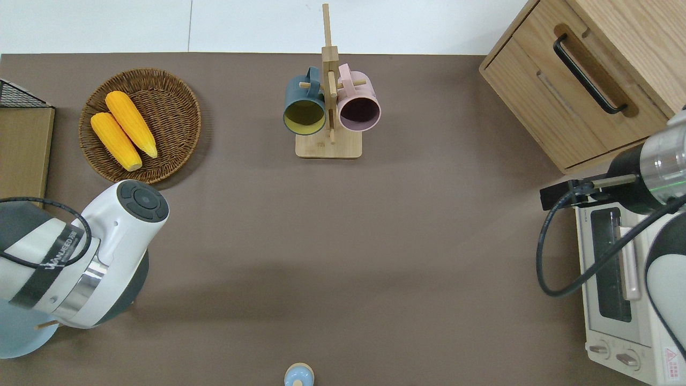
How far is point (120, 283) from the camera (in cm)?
43.5
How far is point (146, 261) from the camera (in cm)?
48.6
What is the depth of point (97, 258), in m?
0.426
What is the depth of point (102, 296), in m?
0.419
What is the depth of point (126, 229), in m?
0.445
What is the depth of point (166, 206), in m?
0.498
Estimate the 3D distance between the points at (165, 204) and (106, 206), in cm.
6.9
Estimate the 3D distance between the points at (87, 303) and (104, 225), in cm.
9.2
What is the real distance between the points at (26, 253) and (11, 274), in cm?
2.3
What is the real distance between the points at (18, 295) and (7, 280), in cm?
2.2
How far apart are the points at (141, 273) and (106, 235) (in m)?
0.065
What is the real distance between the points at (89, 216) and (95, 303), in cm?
11.4
